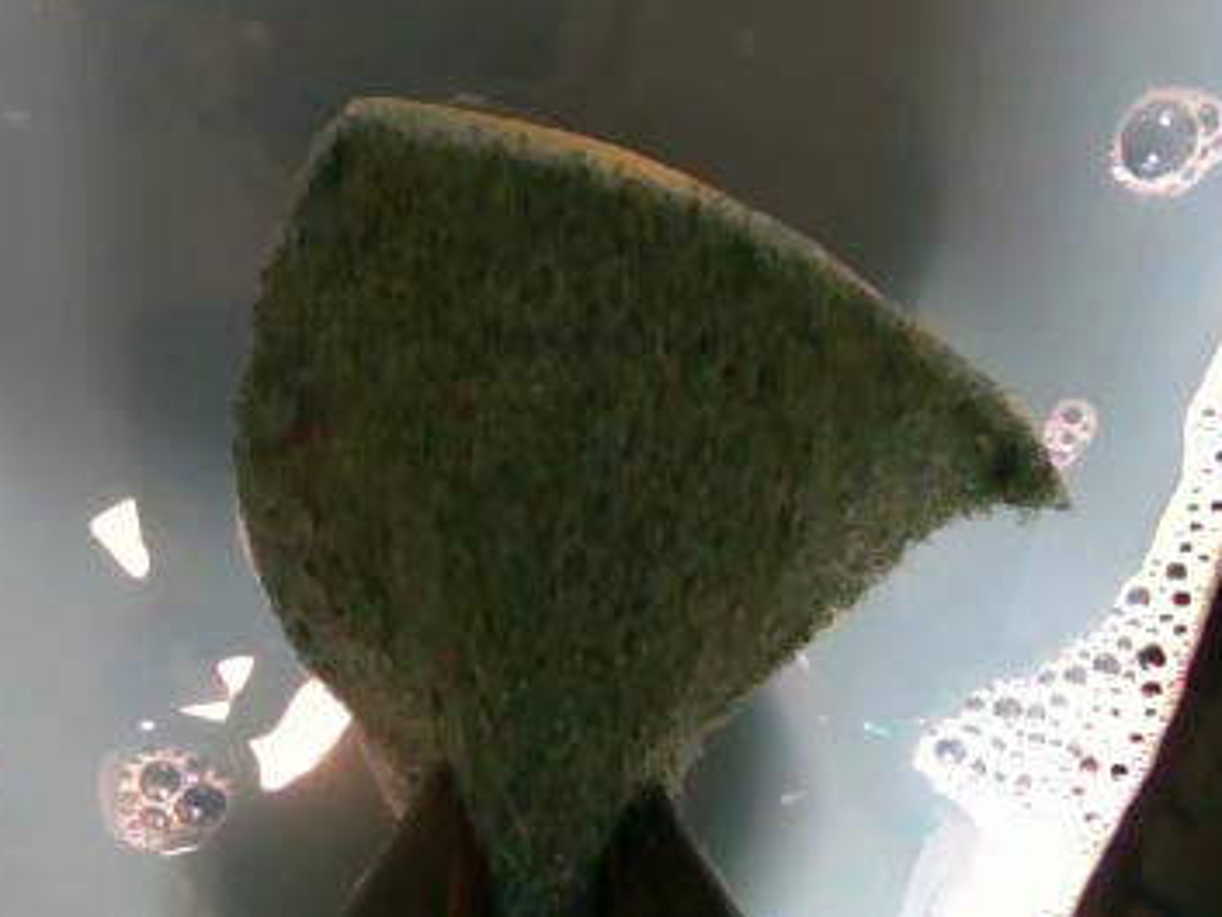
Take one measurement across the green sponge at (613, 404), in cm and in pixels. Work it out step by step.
True size ≈ 5.0 cm
Edges: (340, 700), (779, 225)
Size in pixels = √((779 - 340)² + (700 - 225)²) = 647 px
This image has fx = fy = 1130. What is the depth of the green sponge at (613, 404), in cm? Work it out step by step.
Depth = focal length × true size / size in pixels = 1130 × 5.0 / 647 = 8.7 cm
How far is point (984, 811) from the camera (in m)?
0.13
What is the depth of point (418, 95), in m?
0.10
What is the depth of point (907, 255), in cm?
10.9
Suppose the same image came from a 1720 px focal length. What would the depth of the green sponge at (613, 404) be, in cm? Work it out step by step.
Depth = focal length × true size / size in pixels = 1720 × 5.0 / 647 = 13.3 cm
